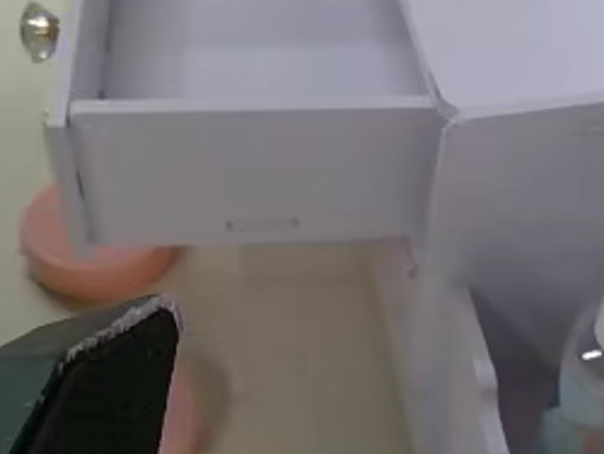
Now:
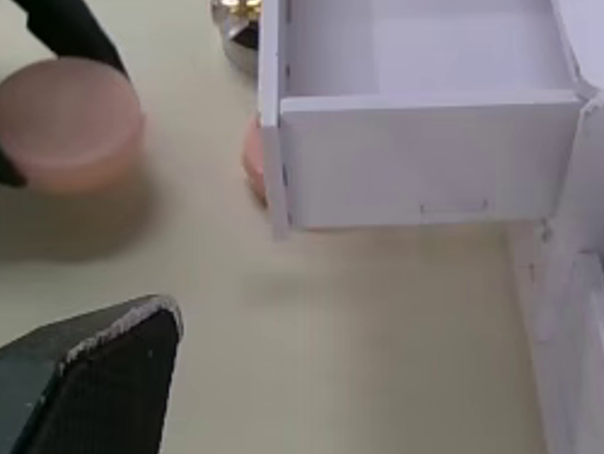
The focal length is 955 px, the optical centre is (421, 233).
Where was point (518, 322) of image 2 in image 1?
[389, 372]
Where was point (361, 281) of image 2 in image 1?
[223, 337]
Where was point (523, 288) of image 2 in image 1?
[392, 336]
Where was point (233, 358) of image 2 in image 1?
hidden
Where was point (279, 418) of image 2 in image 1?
out of view
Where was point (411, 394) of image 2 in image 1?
[279, 450]
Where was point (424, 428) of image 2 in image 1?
out of view
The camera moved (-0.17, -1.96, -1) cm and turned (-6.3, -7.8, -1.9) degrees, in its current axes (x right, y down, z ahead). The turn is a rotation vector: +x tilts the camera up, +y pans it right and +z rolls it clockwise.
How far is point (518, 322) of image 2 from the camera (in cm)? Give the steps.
Match in image 1: (389, 372)
Lens distortion: small
Corrected for the turn = (389, 372) rotated by (6.3, 7.8, 1.9) degrees = (516, 267)
Shift in y = 267 - 322 = -55 px
Pixels from centre = 267 - 233 = 34 px
Depth = (focal length × move down - pixels from centre × move ahead) / shift = (955 × (-1.96) - 34 × (-1)) / (-55) = (-1871.8 - (-34)) / (-55) = -1837.8 / (-55) = 33.4 cm
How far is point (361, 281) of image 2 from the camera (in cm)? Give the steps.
Match in image 1: (223, 337)
Lens distortion: small
Corrected for the turn = (223, 337) rotated by (6.3, 7.8, 1.9) degrees = (355, 226)
Shift in y = 226 - 281 = -55 px
Pixels from centre = 226 - 233 = -7 px
Depth = (focal length × move down - pixels from centre × move ahead) / shift = (955 × (-1.96) - (-7) × (-1)) / (-55) = (-1871.8 - 7) / (-55) = -1878.8 / (-55) = 34.2 cm
